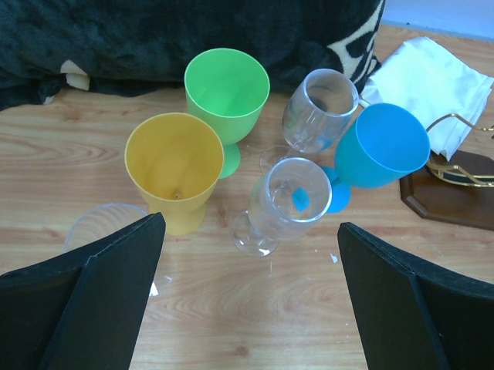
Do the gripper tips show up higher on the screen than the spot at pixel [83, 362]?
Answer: yes
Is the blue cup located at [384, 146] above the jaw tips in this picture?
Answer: yes
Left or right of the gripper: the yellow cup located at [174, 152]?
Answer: left
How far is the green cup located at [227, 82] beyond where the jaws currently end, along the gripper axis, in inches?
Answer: ~9.1 inches
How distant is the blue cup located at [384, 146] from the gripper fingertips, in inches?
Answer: ~10.5 inches
